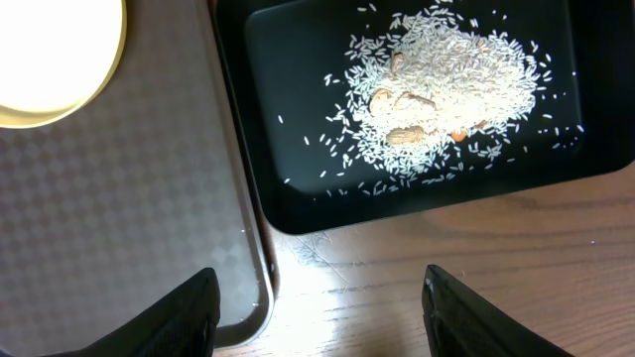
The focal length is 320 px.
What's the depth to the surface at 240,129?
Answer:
26.8 centimetres.
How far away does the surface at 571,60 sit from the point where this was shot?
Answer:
24.9 centimetres.
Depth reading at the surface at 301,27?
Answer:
25.5 centimetres.
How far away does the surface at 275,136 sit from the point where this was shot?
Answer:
26.8 centimetres.
